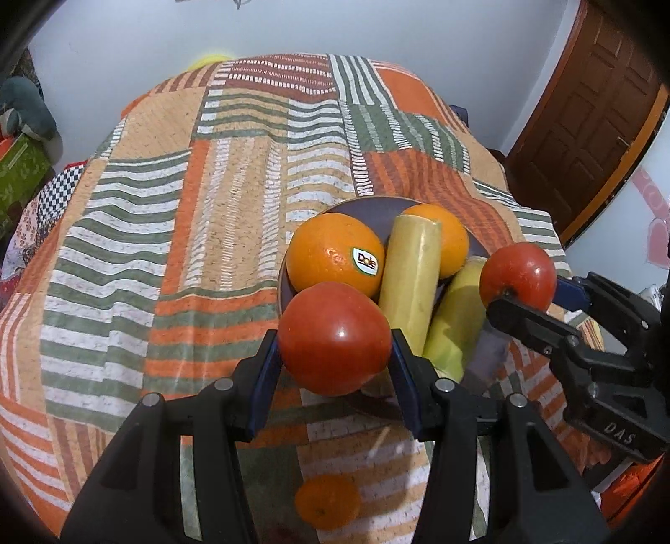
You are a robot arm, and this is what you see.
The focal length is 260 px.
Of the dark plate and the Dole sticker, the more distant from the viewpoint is the dark plate.
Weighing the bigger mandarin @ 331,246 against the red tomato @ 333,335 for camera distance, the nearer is the red tomato.
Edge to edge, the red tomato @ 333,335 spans 4.4 cm.
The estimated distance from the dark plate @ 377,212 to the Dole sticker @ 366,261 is 8.8 cm.
